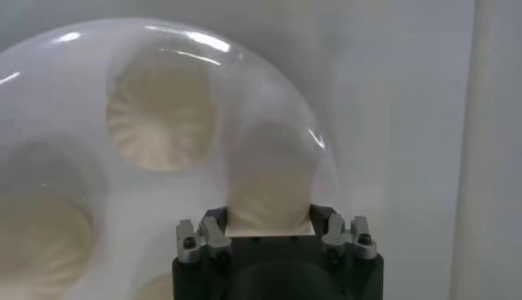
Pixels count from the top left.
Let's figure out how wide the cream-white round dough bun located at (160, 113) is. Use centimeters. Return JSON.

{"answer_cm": 8.5}

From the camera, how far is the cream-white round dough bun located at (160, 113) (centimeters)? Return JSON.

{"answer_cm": 22.8}

